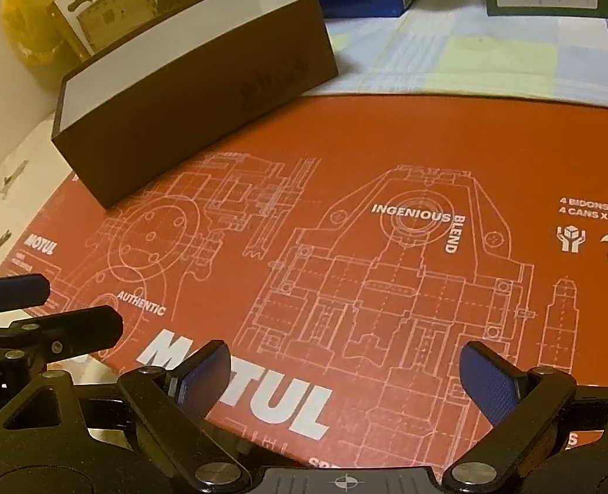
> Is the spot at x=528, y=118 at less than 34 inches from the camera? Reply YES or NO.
YES
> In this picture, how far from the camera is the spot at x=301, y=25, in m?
0.457 metres or so.
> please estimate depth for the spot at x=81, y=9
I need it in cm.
134.2 centimetres from the camera.
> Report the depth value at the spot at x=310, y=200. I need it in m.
It's 0.398 metres away.
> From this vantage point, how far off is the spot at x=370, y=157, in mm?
Close to 412 millimetres.
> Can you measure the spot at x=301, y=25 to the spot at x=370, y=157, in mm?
186 millimetres or so.
